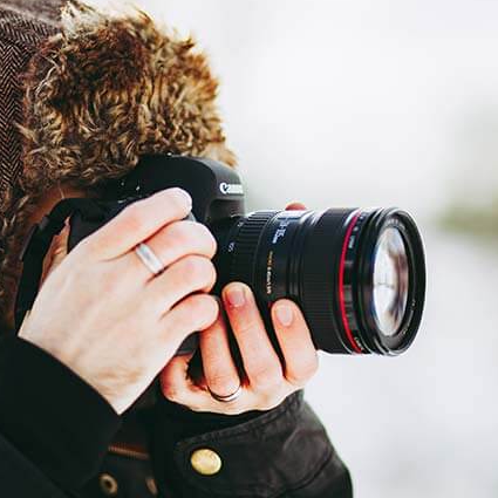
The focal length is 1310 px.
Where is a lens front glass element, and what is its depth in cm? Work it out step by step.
Location: (390, 280)
Endpoints: (389, 335), (391, 226)
Size in pixels = √((391 - 389)² + (335 - 226)²) = 109 px
Real size ≈ 6.1 cm
Distance from the camera = focal length · real size / size in pixels = 1310 · 6.1 / 109 = 73.3 cm
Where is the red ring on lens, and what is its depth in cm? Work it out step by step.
Location: (341, 284)
Endpoints: (356, 211), (357, 353)
Size in pixels = √((357 - 356)² + (353 - 211)²) = 142 px
Real size ≈ 7.5 cm
Distance from the camera = focal length · real size / size in pixels = 1310 · 7.5 / 142 = 69.2 cm
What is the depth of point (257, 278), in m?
0.72
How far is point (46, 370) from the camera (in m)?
0.62
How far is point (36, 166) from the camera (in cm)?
72.8
